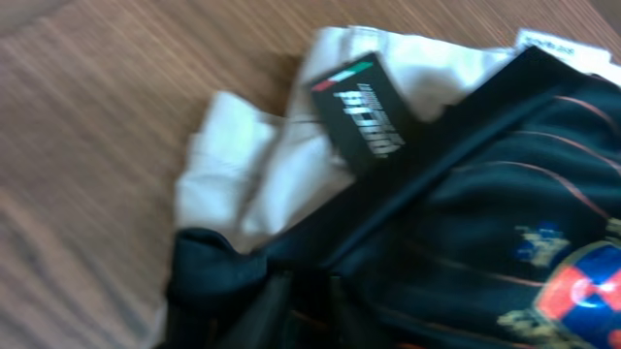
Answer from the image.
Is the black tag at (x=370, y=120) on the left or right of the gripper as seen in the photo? right
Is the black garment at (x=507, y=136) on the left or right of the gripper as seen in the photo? right
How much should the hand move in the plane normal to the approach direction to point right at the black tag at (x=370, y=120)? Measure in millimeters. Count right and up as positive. 24, 37
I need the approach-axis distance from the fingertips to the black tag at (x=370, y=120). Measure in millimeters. 50
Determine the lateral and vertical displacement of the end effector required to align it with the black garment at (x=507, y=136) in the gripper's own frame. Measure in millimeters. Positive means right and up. 76, 33
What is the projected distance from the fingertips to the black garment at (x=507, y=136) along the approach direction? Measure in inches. 1.7
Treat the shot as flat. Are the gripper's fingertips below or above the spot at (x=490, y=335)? above
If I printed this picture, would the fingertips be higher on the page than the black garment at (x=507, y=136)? no
